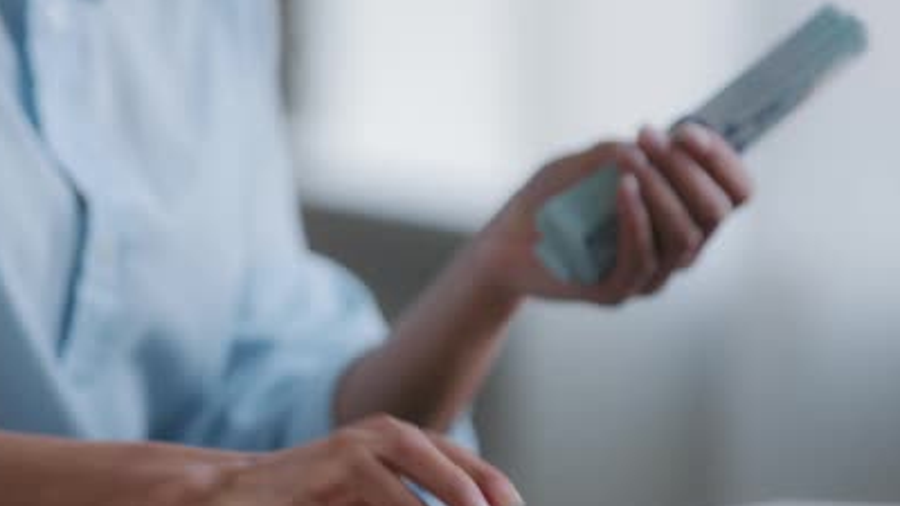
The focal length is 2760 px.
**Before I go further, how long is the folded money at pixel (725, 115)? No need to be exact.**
17 centimetres

